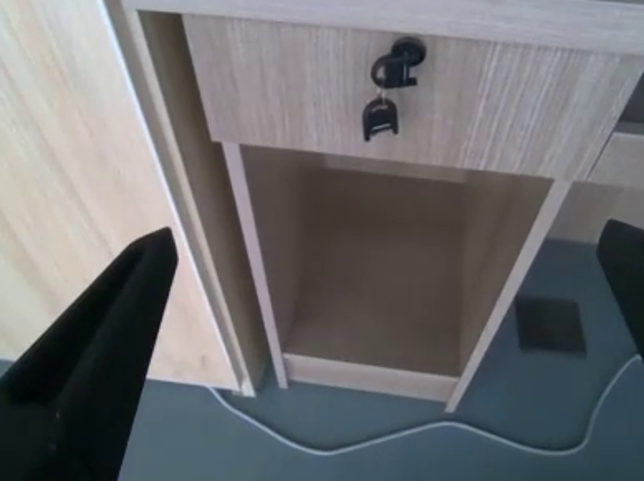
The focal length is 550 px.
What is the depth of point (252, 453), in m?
0.856
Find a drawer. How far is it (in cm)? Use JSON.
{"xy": [512, 106], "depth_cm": 37.3}
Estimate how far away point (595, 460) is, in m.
0.875
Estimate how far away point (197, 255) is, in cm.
55.1
